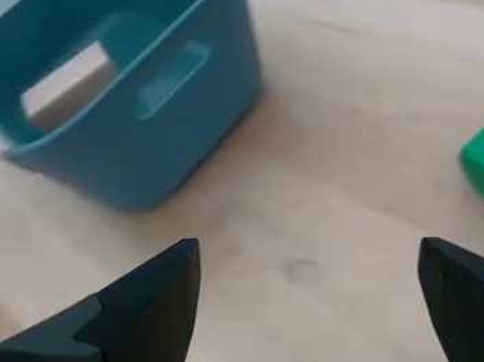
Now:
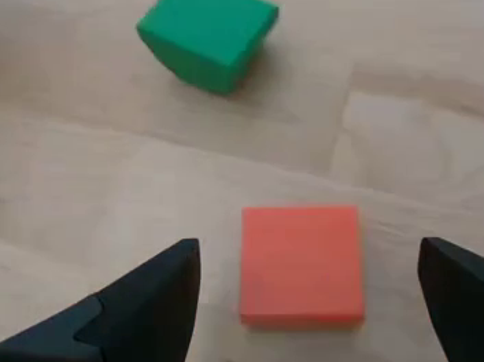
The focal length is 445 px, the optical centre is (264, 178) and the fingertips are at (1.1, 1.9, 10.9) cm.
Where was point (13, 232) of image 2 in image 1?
[326, 292]
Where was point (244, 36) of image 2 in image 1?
out of view
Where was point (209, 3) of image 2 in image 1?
out of view
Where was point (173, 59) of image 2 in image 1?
out of view
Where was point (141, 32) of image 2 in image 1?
[463, 157]
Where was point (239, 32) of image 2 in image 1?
out of view
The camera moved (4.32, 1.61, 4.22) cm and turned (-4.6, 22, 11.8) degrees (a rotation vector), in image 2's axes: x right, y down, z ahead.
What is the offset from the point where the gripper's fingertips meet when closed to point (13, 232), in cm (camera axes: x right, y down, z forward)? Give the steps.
Match in image 1: (326, 292)
Lens distortion: small
Without the rotation = (326, 292) rotated by (4.6, -22, -11.8) degrees = (173, 258)
Parallax in x = 173 − 13 = 160 px
Pixels from centre = 173 − 264 = -91 px
Depth = (focal length × move right − pixels from centre × move ahead) / parallax = (445 × 4.32 − (-91) × 4.22) / 160 = (1922.4 − (-384.02)) / 160 = 2306.42 / 160 = 14.4 cm
Right of the camera = (x − centre x) × depth / focal length = (13 − 264) × 14.4 / 445 = -8.1 cm
Down from the camera = (y − centre y) × depth / focal length = (232 − 178) × 14.4 / 445 = 1.7 cm
Offset = (right, down, depth) − fingertips = (-8.1, 1.7, 14.4) − (1.1, 1.9, 10.9) = (-9.2, -0.2, 3.5) cm
Between the fingers? no
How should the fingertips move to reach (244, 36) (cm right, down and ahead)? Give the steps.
Match in image 1: out of view, so can't triangulate
Depth ≈ 13.7 cm
Right of the camera = (x − centre x) × depth / focal length = (244 − 264) × 13.7 / 445 = -0.6 cm
Down from the camera = (y − centre y) × depth / focal length = (36 − 178) × 13.7 / 445 = -4.4 cm
Offset = (right, down, depth) − fingertips = (-0.6, -4.4, 13.7) − (1.1, 1.9, 10.9) = (-1.7, -6.3, 2.8) cm
Between the fingers? no
